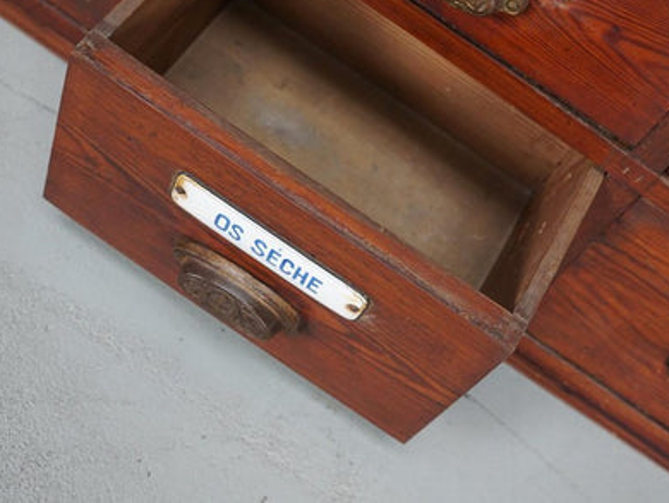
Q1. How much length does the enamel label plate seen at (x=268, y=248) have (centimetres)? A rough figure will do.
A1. 10 centimeters

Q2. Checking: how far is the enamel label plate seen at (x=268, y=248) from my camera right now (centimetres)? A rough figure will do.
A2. 76 centimeters

